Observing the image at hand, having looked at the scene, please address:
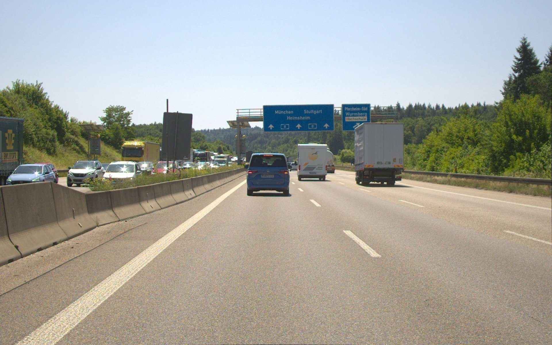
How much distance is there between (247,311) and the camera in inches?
397

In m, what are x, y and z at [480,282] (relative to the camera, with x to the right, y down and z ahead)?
(2.66, 1.45, 12.70)

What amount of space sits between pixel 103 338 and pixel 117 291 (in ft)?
10.1

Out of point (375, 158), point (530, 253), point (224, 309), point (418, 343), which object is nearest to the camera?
point (418, 343)

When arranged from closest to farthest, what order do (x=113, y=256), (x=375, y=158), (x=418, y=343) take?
1. (x=418, y=343)
2. (x=113, y=256)
3. (x=375, y=158)

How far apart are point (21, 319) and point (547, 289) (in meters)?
6.40

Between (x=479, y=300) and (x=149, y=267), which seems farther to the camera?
(x=149, y=267)

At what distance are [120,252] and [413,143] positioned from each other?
4618 centimetres

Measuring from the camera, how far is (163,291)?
11616 millimetres

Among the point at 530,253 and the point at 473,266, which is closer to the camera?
the point at 473,266

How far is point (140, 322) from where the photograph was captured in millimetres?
9385

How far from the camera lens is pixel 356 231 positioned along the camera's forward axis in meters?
21.2

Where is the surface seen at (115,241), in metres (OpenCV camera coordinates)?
(-3.04, 1.37, 18.84)

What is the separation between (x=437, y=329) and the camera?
9.13 meters

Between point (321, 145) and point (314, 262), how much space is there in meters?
63.3

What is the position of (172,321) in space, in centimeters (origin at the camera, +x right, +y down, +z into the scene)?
(-98, 147, 952)

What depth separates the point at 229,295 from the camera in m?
11.3

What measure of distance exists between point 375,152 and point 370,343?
174ft

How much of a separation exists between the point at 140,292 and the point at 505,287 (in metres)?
4.49

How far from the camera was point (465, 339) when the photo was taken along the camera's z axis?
8.56 metres

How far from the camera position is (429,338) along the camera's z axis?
8.64 metres

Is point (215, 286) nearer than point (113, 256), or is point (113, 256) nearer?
point (215, 286)

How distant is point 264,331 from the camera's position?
8.84m
